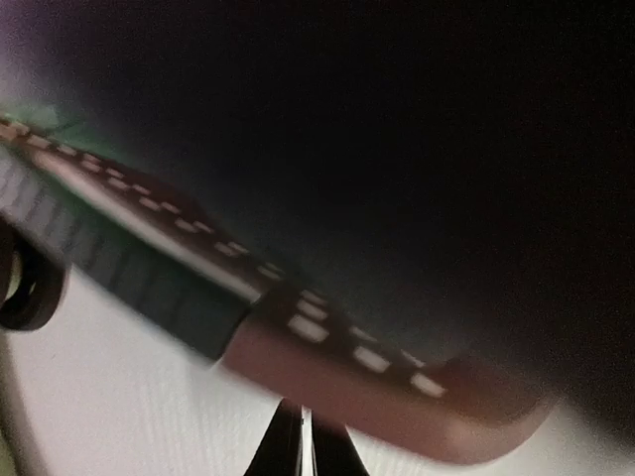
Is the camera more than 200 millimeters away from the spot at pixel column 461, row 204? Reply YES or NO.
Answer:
NO
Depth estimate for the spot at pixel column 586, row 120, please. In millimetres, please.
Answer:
136 millimeters
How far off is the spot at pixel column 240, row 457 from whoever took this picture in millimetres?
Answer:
135 millimeters
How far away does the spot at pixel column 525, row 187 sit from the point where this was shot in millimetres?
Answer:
137 millimeters
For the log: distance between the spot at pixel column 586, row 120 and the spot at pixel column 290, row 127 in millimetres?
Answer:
160 millimeters
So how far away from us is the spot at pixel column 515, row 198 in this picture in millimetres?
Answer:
137 millimeters
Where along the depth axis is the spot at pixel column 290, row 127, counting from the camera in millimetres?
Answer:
140 millimeters
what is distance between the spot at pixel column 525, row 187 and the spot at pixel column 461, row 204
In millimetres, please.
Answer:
36 millimeters
